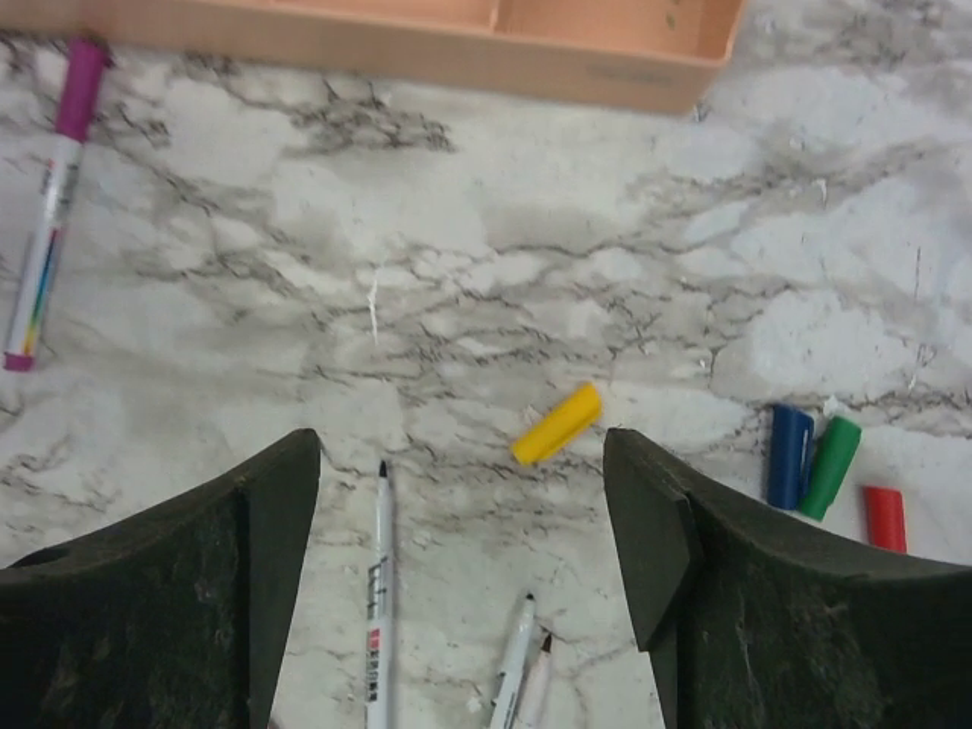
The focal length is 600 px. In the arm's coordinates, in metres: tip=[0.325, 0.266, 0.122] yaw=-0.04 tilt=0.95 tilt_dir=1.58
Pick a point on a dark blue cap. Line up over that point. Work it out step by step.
Dark blue cap: at (792, 447)
Going straight down, the gripper lands at: (484, 426)
Gap right in the image ≈ 0.122 m
Gap up in the image ≈ -0.008 m
Image right, in the arm's axes = (cos(yaw), sin(yaw)) = (cos(-0.04), sin(-0.04)) = (0.999, -0.040)
Image up, in the arm's axes = (-sin(yaw), cos(yaw)) = (0.040, 0.999)
Move = gap right · image right + gap up · image up = 0.122 · (0.999, -0.040) + (-0.008) · (0.040, 0.999) = (0.122, -0.013) m
Goal = tip + move = (0.325, 0.266) + (0.122, -0.013) = (0.447, 0.253) m
Distance to move = √(0.122² + (-0.013)²) = 0.123 m
Lined up before moving (within 0.02 m)? 0.123 ≥ 0.02, so no
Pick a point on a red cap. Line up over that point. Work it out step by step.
Red cap: at (886, 504)
Going straight down, the gripper lands at: (484, 426)
Gap right in the image ≈ 0.161 m
Gap up in the image ≈ -0.032 m
Image right, in the arm's axes = (cos(yaw), sin(yaw)) = (cos(-0.04), sin(-0.04)) = (0.999, -0.040)
Image up, in the arm's axes = (-sin(yaw), cos(yaw)) = (0.040, 0.999)
Move = gap right · image right + gap up · image up = 0.161 · (0.999, -0.040) + (-0.032) · (0.040, 0.999) = (0.160, -0.038) m
Goal = tip + move = (0.325, 0.266) + (0.160, -0.038) = (0.485, 0.228) m
Distance to move = √(0.160² + (-0.038)²) = 0.164 m
Lined up before moving (within 0.02 m)? 0.164 ≥ 0.02, so no
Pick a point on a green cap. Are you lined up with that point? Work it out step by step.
Green cap: at (839, 444)
Going straight down, the gripper lands at: (484, 426)
Gap right in the image ≈ 0.140 m
Gap up in the image ≈ -0.006 m
Image right, in the arm's axes = (cos(yaw), sin(yaw)) = (cos(-0.04), sin(-0.04)) = (0.999, -0.040)
Image up, in the arm's axes = (-sin(yaw), cos(yaw)) = (0.040, 0.999)
Move = gap right · image right + gap up · image up = 0.140 · (0.999, -0.040) + (-0.006) · (0.040, 0.999) = (0.140, -0.012) m
Goal = tip + move = (0.325, 0.266) + (0.140, -0.012) = (0.465, 0.254) m
Distance to move = √(0.140² + (-0.012)²) = 0.141 m
Lined up (within 0.02 m)? 0.141 ≥ 0.02, so no
